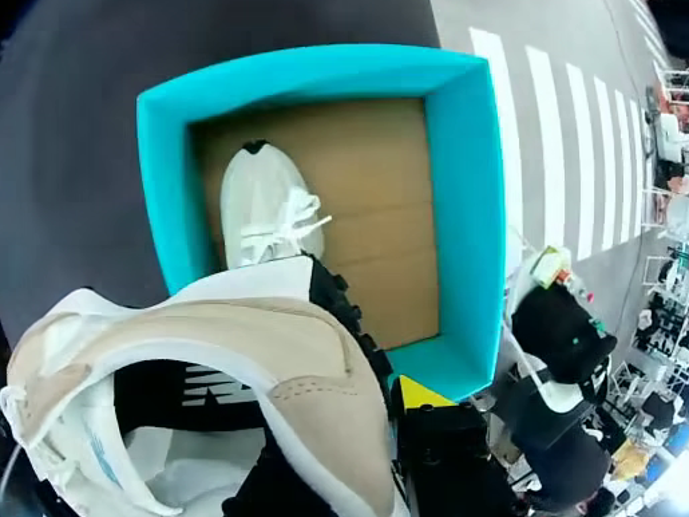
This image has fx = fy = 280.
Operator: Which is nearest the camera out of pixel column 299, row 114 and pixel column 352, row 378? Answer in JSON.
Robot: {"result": "pixel column 352, row 378"}
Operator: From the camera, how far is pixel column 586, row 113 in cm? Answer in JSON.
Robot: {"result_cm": 123.9}
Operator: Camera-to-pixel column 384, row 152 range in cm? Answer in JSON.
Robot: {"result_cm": 32.8}
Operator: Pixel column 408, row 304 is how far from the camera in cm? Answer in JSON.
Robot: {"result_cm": 39.1}
